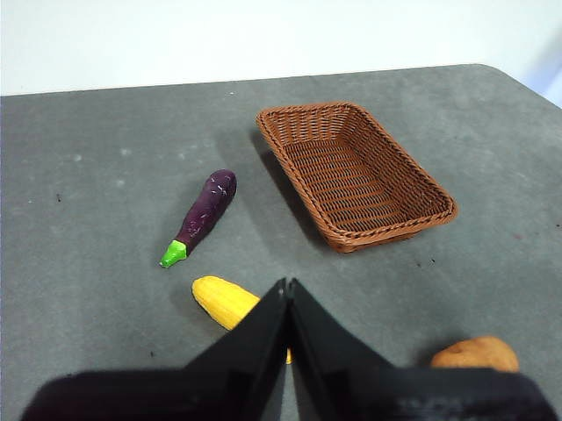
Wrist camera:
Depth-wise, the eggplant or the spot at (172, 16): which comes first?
the eggplant
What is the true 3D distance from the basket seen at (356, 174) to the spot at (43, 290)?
17.6 in
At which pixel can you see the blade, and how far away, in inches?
not in view
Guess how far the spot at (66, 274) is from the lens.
17.3 in
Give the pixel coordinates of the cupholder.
not visible
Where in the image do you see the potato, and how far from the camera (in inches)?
(476, 354), 15.7 in
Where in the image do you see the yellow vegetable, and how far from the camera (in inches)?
(228, 302), 15.7 in
